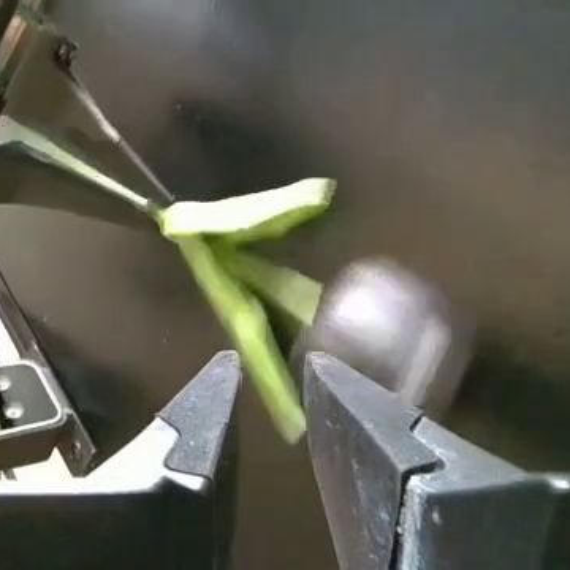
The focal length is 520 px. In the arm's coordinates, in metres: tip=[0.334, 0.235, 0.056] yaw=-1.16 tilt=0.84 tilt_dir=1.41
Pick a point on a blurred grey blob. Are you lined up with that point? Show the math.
Blurred grey blob: pixel (382, 323)
Going straight down, the gripper lands at: (368, 361)
Offset right in the image ~ 0.003 m
Offset up in the image ~ 0.011 m
Image right, in the arm's axes = (cos(yaw), sin(yaw)) = (cos(-1.16), sin(-1.16)) = (0.399, -0.917)
Image up, in the arm's axes = (-sin(yaw), cos(yaw)) = (0.917, 0.399)
Move = offset right * image right + offset up * image up = 0.003 * (0.399, -0.917) + 0.011 * (0.917, 0.399) = (0.011, 0.002) m
Target = tip + move = (0.334, 0.235) + (0.011, 0.002) = (0.345, 0.237) m
Length of the move = sqrt(0.011**2 + 0.002**2) = 0.011 m
Lined up (within 0.02 m)? 0.011 < 0.02, so yes
